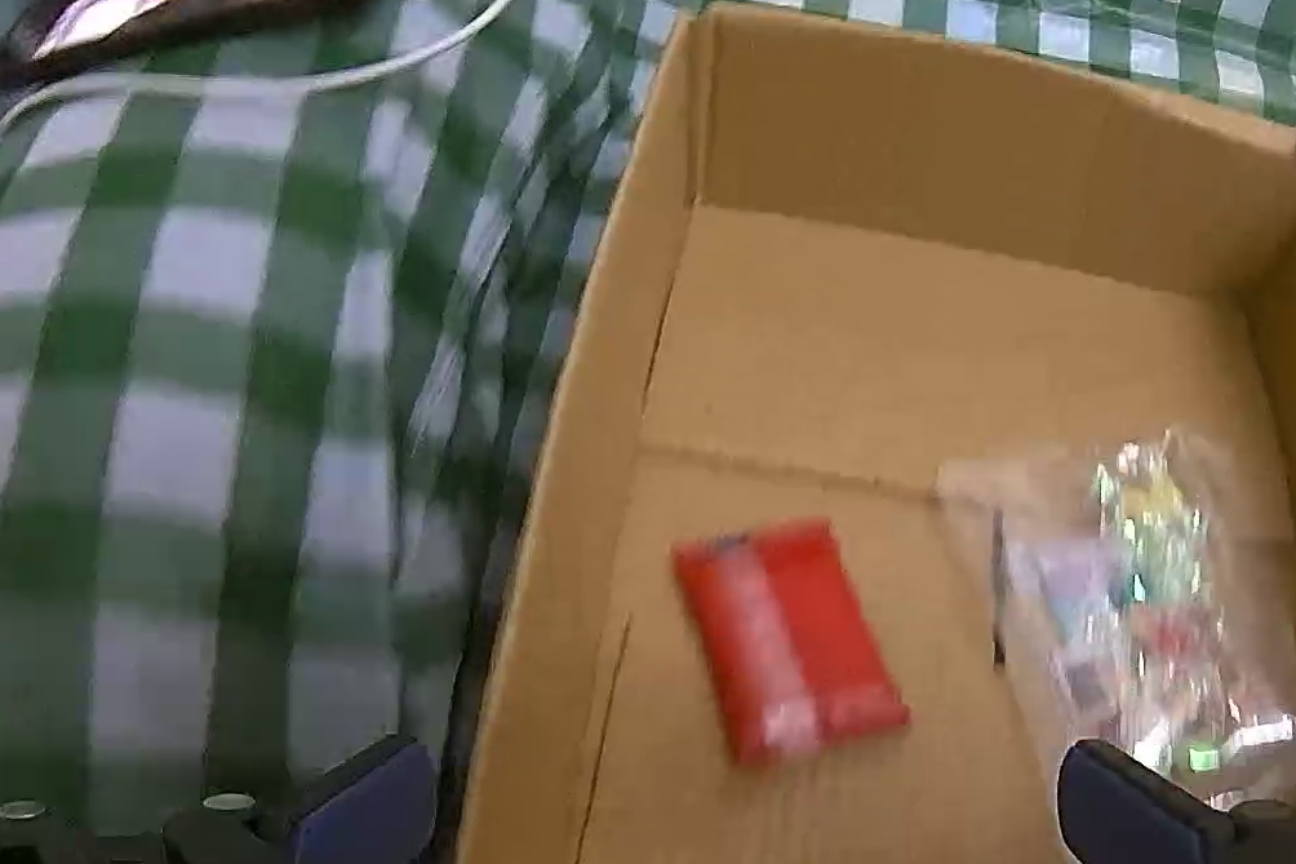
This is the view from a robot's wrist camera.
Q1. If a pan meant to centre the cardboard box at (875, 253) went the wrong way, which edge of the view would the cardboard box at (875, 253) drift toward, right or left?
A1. right

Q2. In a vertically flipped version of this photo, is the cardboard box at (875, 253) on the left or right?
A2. right

